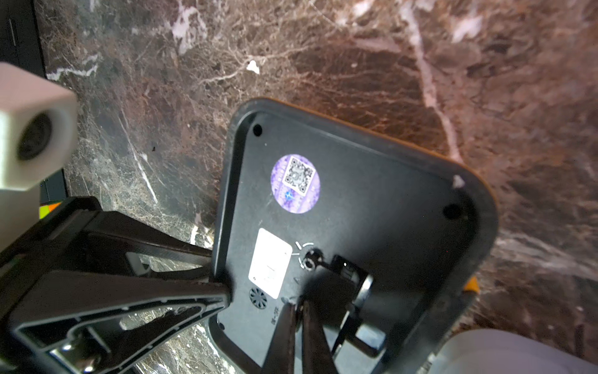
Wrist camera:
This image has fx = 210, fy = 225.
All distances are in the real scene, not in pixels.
The distance from the spot at (489, 58) to the spot at (348, 253) is 9 centimeters.
The distance from the spot at (422, 171) to the spot at (284, 82) is 9 centimeters.
The distance from the spot at (397, 183) to the spot at (144, 128) is 21 centimeters.
By my estimate, the spot at (284, 82) is 12 centimeters from the camera.
